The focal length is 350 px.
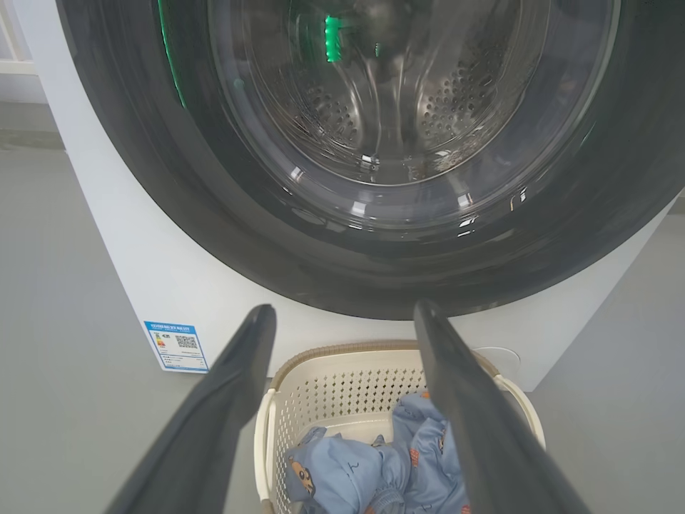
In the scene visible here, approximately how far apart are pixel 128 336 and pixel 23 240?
0.406m

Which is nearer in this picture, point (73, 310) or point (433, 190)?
point (433, 190)

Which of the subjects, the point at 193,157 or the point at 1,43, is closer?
the point at 193,157

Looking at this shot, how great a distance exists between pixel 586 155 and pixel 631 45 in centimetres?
7.9

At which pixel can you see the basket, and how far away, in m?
(327, 386), 0.465 m

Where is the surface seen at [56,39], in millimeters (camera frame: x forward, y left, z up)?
(253, 210, 160)

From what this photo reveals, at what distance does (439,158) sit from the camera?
33.2 cm

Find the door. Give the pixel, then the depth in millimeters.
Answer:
(175, 162), 281 millimeters

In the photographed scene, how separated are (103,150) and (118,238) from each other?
98 millimetres

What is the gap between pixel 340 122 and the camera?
1.044 feet

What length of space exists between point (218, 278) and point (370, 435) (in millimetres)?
299

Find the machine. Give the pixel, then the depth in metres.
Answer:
(135, 285), 0.409 metres

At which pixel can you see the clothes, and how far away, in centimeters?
[355,472], 34.8 centimeters

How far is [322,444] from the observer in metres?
0.377

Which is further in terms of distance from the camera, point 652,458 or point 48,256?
point 48,256

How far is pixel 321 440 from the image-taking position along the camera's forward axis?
384 millimetres

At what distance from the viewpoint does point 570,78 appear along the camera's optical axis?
259mm

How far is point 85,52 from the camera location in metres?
0.233

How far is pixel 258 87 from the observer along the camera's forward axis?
28.5cm

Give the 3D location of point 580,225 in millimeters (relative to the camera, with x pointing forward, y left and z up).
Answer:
(286, -199, 26)

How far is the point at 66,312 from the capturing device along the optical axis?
617mm
